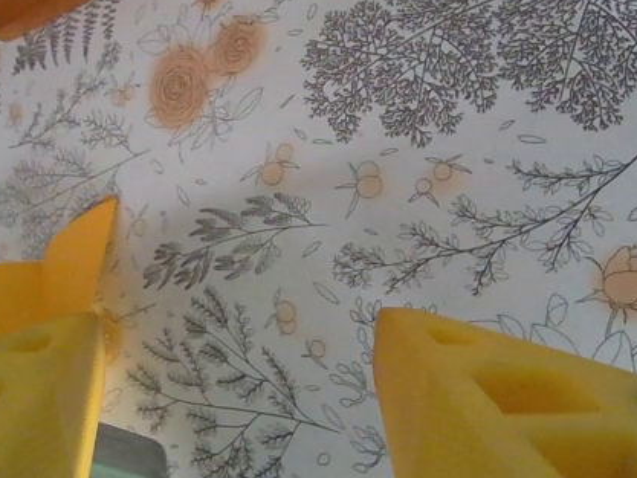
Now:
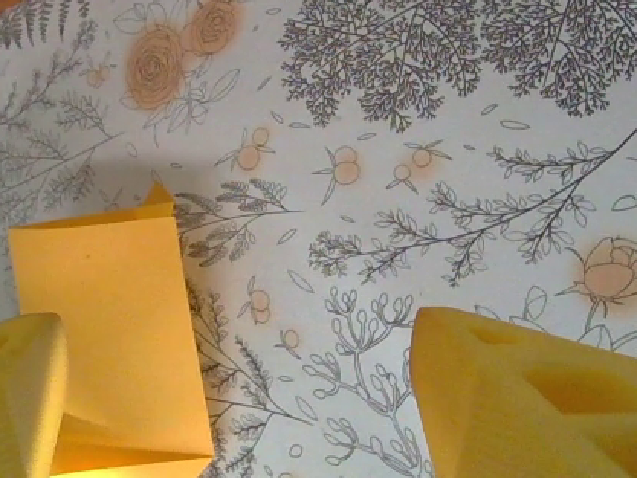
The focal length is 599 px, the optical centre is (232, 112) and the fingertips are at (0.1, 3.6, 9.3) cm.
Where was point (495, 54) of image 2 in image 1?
[512, 71]
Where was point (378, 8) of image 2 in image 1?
[397, 29]
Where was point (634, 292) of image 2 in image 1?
out of view
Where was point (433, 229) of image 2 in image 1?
[454, 240]
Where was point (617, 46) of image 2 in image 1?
[629, 63]
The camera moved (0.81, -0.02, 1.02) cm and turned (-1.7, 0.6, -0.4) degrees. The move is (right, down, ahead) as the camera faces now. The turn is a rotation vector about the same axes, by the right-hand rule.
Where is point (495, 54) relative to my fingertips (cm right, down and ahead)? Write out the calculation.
Match in image 1: (512, 71)
Lens distortion: small
With the camera's turn undone = (512, 71) rotated by (1.7, -0.6, 0.4) degrees = (505, 55)
Shift in x = 505 - 495 = 10 px
Pixels from centre = 505 - 232 = 273 px
Depth = (focal length * move right - pixels from centre * move ahead) / shift = (599 * 0.81 - 273 * 1.02) / 10 = (485.19 - 278.46) / 10 = 206.73 / 10 = 20.7 cm
Right of the camera = (x - centre x) * depth / focal length = (495 - 232) * 20.7 / 599 = 9.1 cm
Down from the camera = (y - centre y) * depth / focal length = (54 - 112) * 20.7 / 599 = -2.0 cm
Offset = (right, down, depth) - fingertips = (9.1, -2.0, 20.7) - (0.1, 3.6, 9.3) = (9.0, -5.6, 11.4) cm
Is that point where the fingertips would close? no
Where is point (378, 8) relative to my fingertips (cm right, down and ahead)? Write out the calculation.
Match in image 1: (397, 29)
Lens distortion: small
With the camera's turn undone = (397, 29) rotated by (1.7, -0.6, 0.4) degrees = (392, 12)
Shift in x = 392 - 378 = 14 px
Pixels from centre = 392 - 232 = 160 px
Depth = (focal length * move right - pixels from centre * move ahead) / shift = (599 * 0.81 - 160 * 1.02) / 14 = (485.19 - 163.2) / 14 = 321.99 / 14 = 23.0 cm
Right of the camera = (x - centre x) * depth / focal length = (378 - 232) * 23.0 / 599 = 5.6 cm
Down from the camera = (y - centre y) * depth / focal length = (8 - 112) * 23.0 / 599 = -4.0 cm
Offset = (right, down, depth) - fingertips = (5.6, -4.0, 23.0) - (0.1, 3.6, 9.3) = (5.5, -7.6, 13.7) cm
Is that point where the fingertips would close? no
